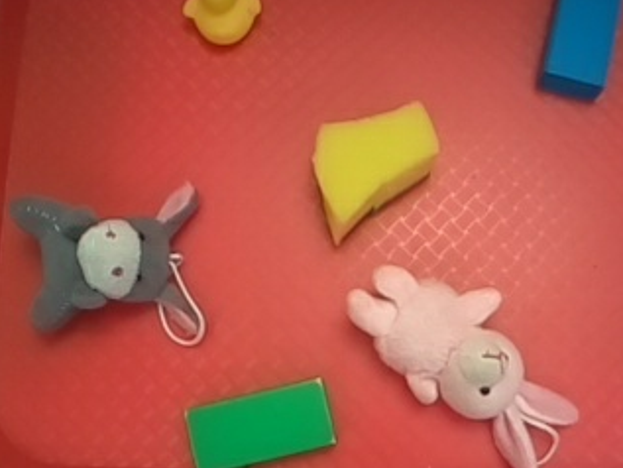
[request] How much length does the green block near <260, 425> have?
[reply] roughly 6.1 cm
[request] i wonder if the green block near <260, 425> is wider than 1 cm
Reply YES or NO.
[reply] YES
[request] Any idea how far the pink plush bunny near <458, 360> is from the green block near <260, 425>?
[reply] roughly 8.8 cm
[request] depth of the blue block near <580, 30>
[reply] roughly 30.2 cm
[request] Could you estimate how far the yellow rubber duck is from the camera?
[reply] roughly 29.7 cm
